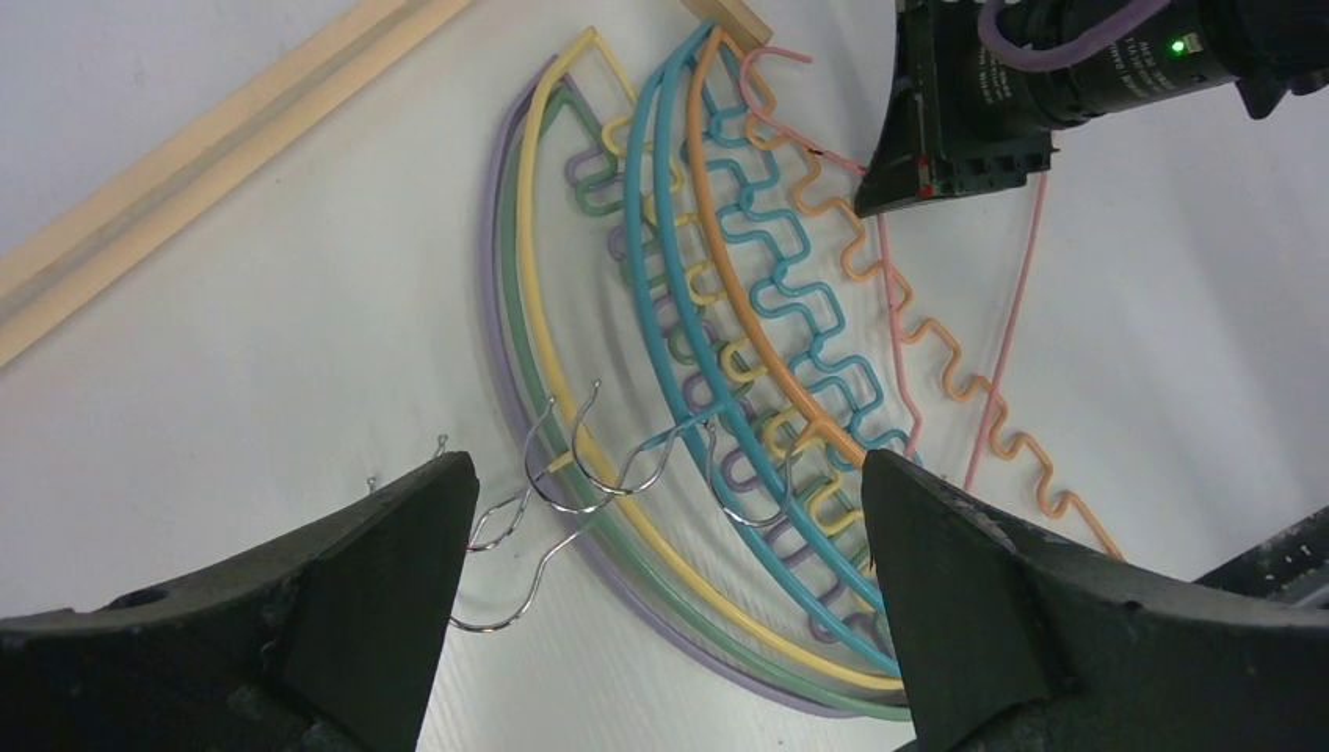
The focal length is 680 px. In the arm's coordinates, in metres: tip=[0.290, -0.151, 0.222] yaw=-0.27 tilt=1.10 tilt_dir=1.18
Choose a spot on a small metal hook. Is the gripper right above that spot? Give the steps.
Small metal hook: pixel (735, 517)
Going straight down, the gripper lands at: (582, 493)
Gap right in the picture ≈ 0.071 m
Gap up in the picture ≈ -0.013 m
Picture right, in the arm's axes = (cos(yaw), sin(yaw)) = (cos(-0.27), sin(-0.27)) = (0.964, -0.267)
Picture up, in the arm's axes = (-sin(yaw), cos(yaw)) = (0.267, 0.964)
Move = gap right × picture right + gap up × picture up = 0.071 × (0.964, -0.267) + (-0.013) × (0.267, 0.964) = (0.065, -0.031) m
Goal = tip + move = (0.290, -0.151) + (0.065, -0.031) = (0.355, -0.182) m
Distance to move = √(0.065² + (-0.031)²) = 0.072 m
Lined up (within 0.02 m)? 0.072 ≥ 0.02, so no
